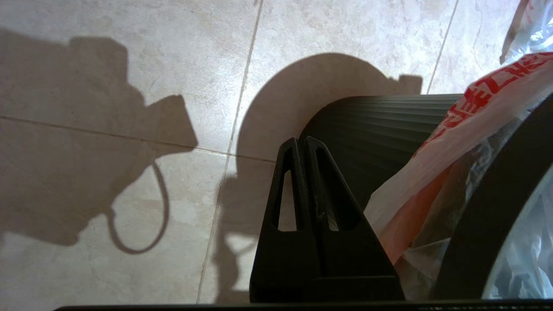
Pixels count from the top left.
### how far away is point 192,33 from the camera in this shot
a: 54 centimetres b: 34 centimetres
b

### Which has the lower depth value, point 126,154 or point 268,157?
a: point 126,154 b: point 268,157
a

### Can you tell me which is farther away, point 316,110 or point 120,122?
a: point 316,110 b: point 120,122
a

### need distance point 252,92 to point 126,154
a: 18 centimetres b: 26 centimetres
a

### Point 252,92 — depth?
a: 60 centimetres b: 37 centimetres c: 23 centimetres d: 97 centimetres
b

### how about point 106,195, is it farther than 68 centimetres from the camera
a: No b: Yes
a

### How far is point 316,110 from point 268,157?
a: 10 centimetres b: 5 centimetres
a

